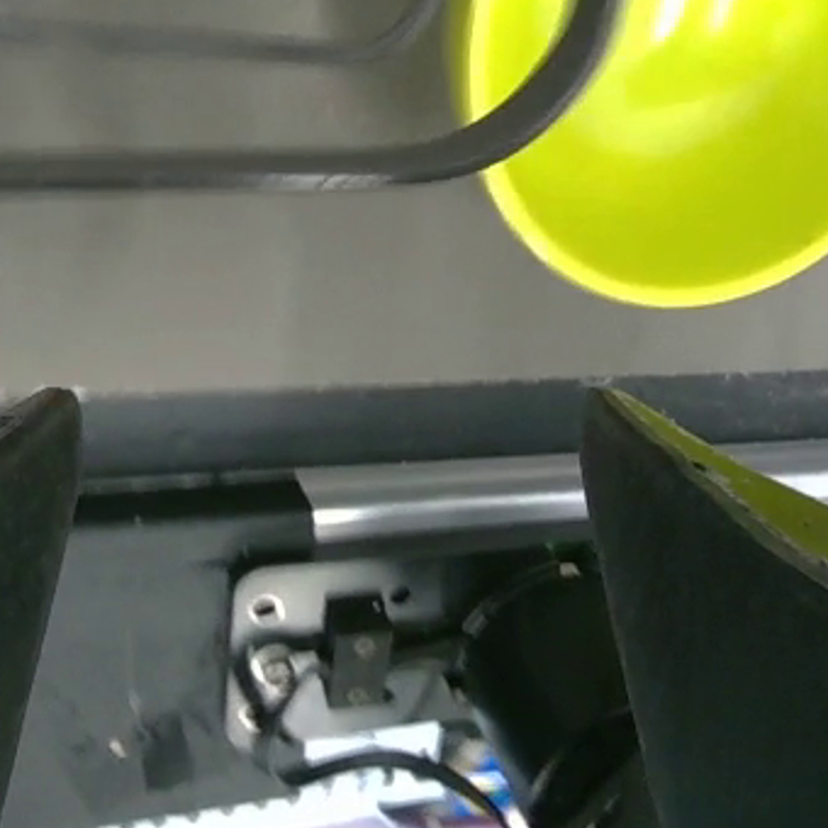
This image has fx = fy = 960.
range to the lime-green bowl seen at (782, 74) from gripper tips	0.14m
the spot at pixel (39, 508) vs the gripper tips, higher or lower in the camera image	lower
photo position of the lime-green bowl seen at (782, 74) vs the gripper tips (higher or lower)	higher
